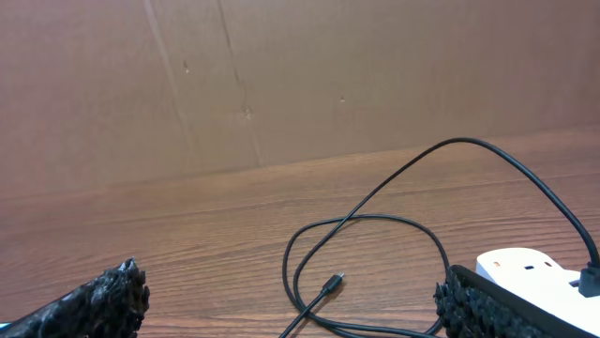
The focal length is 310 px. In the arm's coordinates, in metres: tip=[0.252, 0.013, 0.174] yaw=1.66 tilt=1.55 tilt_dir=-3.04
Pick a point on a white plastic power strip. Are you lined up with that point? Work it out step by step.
White plastic power strip: pixel (521, 268)
Where the gripper would land, going straight down: below the picture
Error right in the picture ≈ 0.176 m
Error up in the picture ≈ 0.138 m
Picture right, in the arm's axes = (cos(yaw), sin(yaw)) = (cos(1.66), sin(1.66)) = (-0.089, 0.996)
Picture up, in the arm's axes = (-sin(yaw), cos(yaw)) = (-0.996, -0.089)
Move = error right × picture right + error up × picture up = 0.176 × (-0.089, 0.996) + 0.138 × (-0.996, -0.089) = (-0.153, 0.163) m
Goal = tip + move = (0.252, 0.013) + (-0.153, 0.163) = (0.099, 0.176) m
Length of the move = √((-0.153)² + 0.163²) = 0.224 m
Lined up (within 0.02 m)? 0.224 ≥ 0.02, so no
